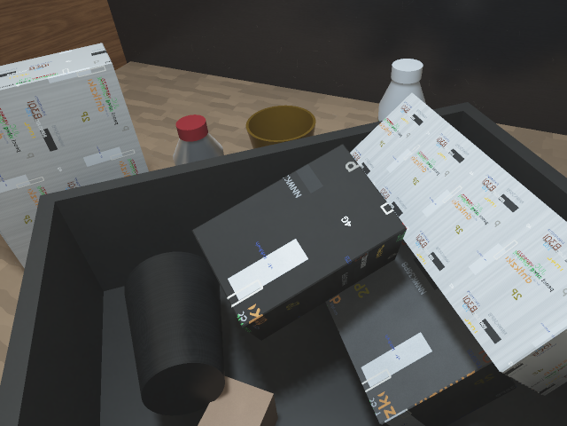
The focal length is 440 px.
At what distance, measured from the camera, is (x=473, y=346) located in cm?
27.0

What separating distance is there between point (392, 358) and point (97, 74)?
315 mm

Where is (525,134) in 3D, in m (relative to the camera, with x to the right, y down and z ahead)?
(0.325, -0.105, 0.596)

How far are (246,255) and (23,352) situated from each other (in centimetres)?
14.1

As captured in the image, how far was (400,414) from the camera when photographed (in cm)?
27.2

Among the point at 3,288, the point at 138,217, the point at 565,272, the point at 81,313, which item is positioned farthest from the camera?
the point at 3,288

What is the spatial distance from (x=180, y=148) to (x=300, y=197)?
206 mm

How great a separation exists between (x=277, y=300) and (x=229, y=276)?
34 millimetres

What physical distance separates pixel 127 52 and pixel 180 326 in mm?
732

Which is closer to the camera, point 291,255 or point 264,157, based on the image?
point 291,255

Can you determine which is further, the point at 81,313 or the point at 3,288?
the point at 3,288

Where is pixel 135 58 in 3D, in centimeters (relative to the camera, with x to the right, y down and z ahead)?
(-29.1, -30.3, 87.0)

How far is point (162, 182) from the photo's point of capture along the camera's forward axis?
0.379m

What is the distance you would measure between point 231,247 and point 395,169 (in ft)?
0.444

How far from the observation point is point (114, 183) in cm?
37.5

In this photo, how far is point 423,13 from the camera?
0.575m

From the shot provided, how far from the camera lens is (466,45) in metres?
0.576

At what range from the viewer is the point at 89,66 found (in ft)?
1.180

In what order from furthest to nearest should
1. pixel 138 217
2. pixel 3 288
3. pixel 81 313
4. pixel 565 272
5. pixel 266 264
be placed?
1. pixel 3 288
2. pixel 138 217
3. pixel 81 313
4. pixel 266 264
5. pixel 565 272

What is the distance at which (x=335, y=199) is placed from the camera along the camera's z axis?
284 mm

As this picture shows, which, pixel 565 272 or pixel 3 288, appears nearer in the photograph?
pixel 565 272

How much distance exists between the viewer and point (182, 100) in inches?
29.11

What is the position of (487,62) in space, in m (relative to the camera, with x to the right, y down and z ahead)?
(0.265, -0.195, 0.576)
